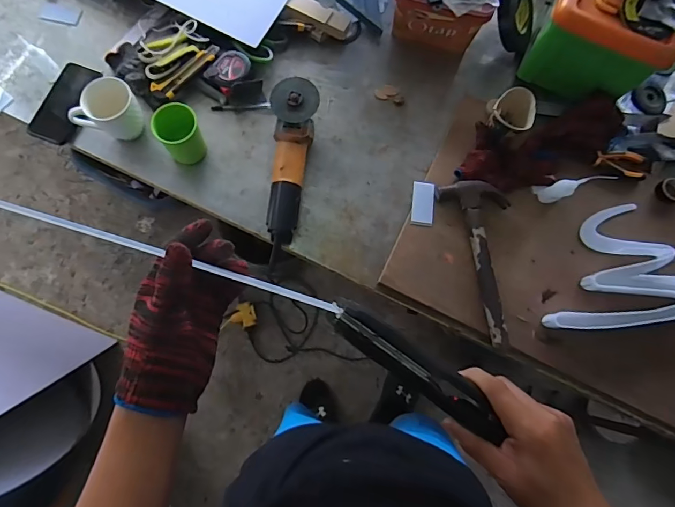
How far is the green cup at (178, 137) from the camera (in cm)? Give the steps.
Edge pixels: (168, 102), (189, 165)
Physical size ≈ 11.9 cm
Size in the image = √((189 − 168)² + (165 − 102)²) = 66 px
Focal length ≈ 430 px
Depth = focal length × physical size / size in the image = 430 × 11.9 / 66 = 77.5 cm
